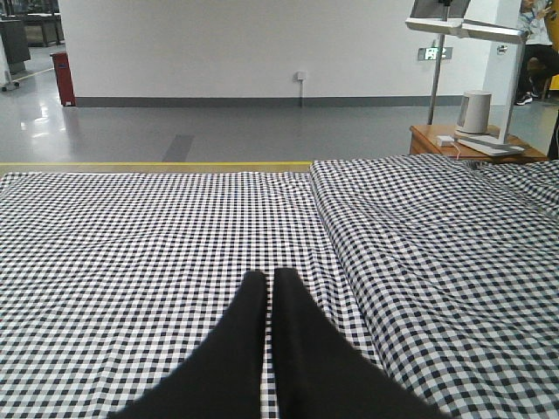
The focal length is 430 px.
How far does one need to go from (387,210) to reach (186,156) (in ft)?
7.369

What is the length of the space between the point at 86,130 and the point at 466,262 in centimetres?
358.9

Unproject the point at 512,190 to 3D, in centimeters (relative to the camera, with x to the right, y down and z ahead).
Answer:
(63.6, -0.5, 114.3)

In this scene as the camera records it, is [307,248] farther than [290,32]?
No

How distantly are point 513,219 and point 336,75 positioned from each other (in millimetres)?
3637

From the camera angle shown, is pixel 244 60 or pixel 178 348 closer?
pixel 178 348

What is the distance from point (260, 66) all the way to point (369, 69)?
1.094 metres

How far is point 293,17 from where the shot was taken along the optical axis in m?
4.138

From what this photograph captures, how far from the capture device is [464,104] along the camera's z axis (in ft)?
5.994

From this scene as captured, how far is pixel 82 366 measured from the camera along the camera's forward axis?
687 millimetres

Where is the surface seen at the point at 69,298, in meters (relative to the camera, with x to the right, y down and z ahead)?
(-0.388, 0.206, 0.851)

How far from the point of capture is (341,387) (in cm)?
6.6

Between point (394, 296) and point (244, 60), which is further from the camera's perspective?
point (244, 60)

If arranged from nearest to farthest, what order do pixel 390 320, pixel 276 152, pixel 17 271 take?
pixel 390 320
pixel 17 271
pixel 276 152

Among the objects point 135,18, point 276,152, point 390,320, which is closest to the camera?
point 390,320

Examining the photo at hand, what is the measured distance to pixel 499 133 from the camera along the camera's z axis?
1.819 metres

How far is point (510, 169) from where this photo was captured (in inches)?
54.48

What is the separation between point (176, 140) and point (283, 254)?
2651 mm

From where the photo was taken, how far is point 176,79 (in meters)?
4.352

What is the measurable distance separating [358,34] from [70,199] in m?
3.615

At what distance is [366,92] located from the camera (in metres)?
4.449

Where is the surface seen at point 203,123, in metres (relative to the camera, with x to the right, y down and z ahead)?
(-0.585, -0.620, 3.895)

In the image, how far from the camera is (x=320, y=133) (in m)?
3.582
